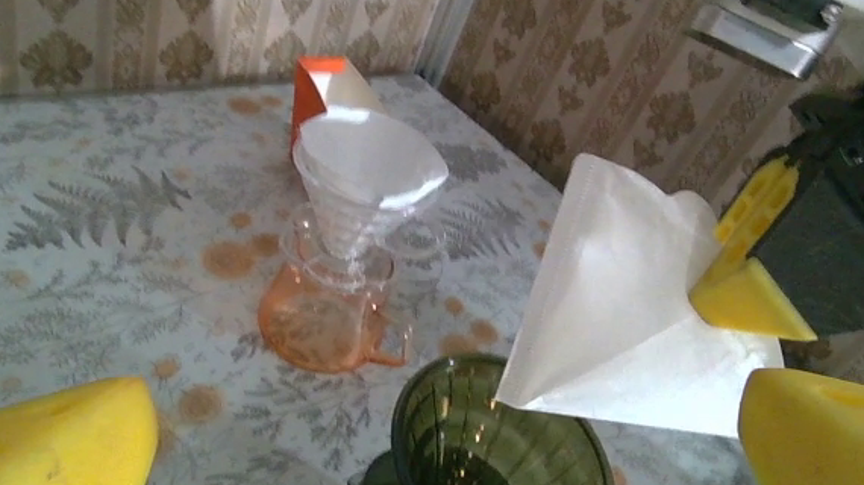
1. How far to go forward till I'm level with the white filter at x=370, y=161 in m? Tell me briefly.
Estimated 0.308 meters.
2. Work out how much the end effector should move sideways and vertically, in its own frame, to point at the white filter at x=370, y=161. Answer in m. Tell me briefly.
Move the gripper 0.048 meters left and 0.093 meters down.
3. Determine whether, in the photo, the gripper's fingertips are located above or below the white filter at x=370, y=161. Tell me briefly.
In the photo, the gripper's fingertips are below the white filter at x=370, y=161.
